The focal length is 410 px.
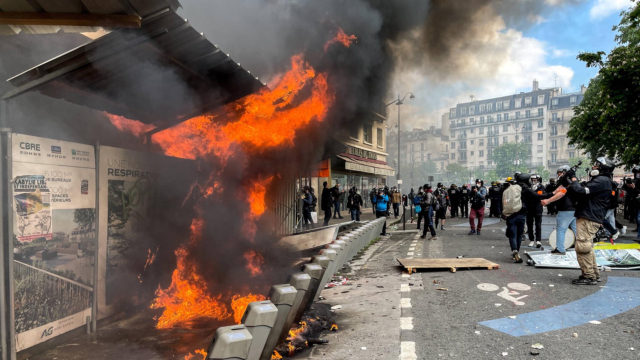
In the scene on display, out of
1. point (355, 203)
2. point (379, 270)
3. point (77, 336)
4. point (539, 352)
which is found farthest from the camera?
point (355, 203)

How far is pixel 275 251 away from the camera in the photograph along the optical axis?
7.54 metres

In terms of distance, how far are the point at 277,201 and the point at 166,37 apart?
5.46 m

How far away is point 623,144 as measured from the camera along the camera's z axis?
15.9m

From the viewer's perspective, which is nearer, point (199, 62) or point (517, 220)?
point (199, 62)

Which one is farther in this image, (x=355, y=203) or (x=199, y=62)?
(x=355, y=203)

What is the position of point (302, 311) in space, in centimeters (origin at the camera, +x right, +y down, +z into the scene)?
(-19, 141, 442)

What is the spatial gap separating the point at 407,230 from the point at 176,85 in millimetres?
11912

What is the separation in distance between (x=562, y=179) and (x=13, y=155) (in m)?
8.57

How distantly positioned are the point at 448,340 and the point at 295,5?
6145mm

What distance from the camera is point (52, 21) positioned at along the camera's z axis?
3914mm

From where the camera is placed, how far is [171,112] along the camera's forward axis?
5797mm

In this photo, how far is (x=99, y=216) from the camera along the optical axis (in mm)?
4555

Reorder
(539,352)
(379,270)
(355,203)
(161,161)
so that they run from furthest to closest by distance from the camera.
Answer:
1. (355,203)
2. (379,270)
3. (161,161)
4. (539,352)

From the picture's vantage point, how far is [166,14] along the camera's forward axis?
12.0 ft

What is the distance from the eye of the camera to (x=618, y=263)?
22.3ft

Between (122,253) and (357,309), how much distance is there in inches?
116

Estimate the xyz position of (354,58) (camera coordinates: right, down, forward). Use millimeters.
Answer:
(680, -2419, 8258)

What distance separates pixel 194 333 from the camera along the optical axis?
4547 mm

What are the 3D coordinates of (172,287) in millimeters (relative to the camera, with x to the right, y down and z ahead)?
(-2017, 1478, 5684)

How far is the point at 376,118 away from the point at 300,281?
7382 mm

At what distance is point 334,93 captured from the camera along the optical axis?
8.56 meters
